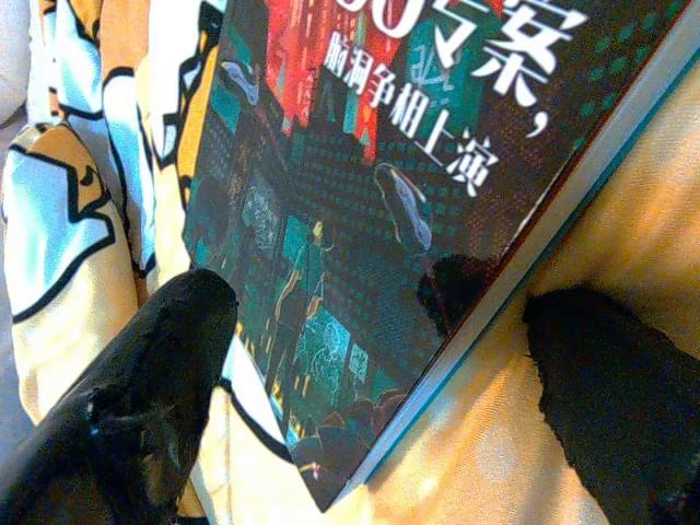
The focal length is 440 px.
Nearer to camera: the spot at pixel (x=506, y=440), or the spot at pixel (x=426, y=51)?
the spot at pixel (x=426, y=51)
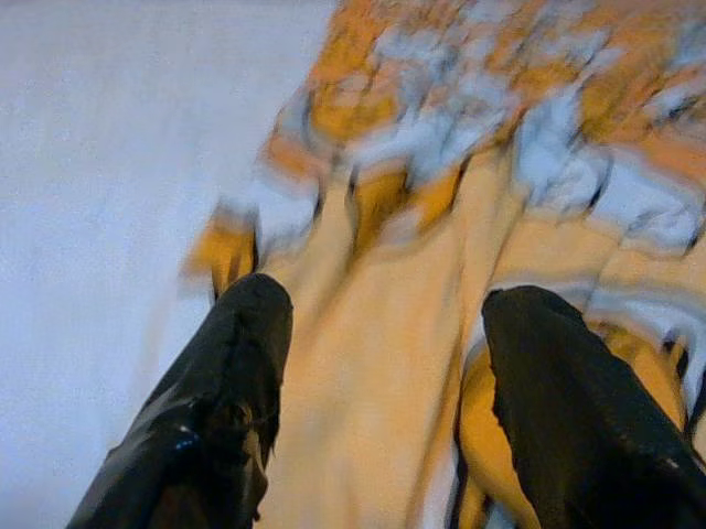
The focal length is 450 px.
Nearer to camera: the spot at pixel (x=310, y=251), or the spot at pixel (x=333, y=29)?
the spot at pixel (x=310, y=251)
